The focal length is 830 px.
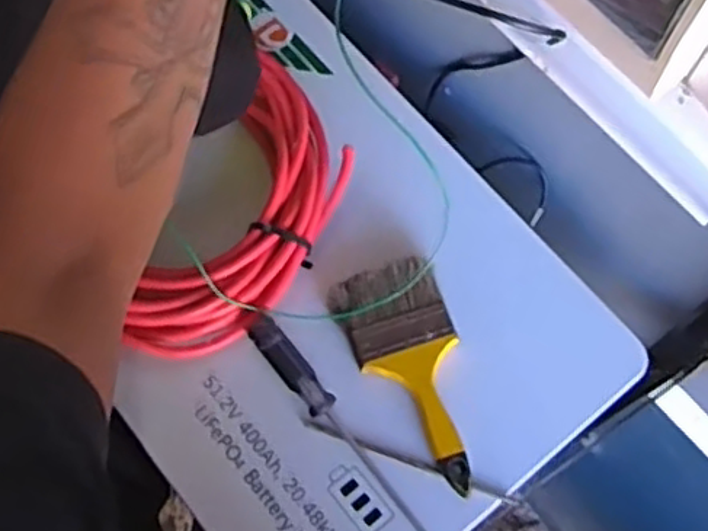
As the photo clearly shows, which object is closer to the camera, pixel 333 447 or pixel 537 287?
pixel 333 447

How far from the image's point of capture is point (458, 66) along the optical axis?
2.888 feet

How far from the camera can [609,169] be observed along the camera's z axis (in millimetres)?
829

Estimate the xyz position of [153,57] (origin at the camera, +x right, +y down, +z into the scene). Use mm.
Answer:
(-90, -93, 374)

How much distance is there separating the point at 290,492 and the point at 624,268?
407mm

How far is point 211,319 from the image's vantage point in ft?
2.415

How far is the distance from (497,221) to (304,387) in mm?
255

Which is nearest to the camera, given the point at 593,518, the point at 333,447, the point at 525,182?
the point at 333,447

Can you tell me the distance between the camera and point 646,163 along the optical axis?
2.068 feet

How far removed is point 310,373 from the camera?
0.727 metres

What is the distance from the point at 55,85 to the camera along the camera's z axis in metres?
0.364

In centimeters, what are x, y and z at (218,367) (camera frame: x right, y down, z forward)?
(-12.2, 9.2, 74.8)

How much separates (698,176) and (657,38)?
18.1cm

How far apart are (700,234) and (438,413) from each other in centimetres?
29.9

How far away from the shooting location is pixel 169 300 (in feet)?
2.362

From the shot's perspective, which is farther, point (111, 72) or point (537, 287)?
point (537, 287)

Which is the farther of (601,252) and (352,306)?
(601,252)

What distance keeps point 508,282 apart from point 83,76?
523 millimetres

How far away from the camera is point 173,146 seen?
15.80 inches

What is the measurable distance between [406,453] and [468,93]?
400 millimetres

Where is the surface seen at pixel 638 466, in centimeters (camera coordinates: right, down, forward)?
(43.6, 30.7, 126.8)

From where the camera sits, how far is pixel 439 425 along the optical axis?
715mm

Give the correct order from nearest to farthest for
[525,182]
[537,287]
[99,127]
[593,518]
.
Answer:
[99,127], [537,287], [525,182], [593,518]
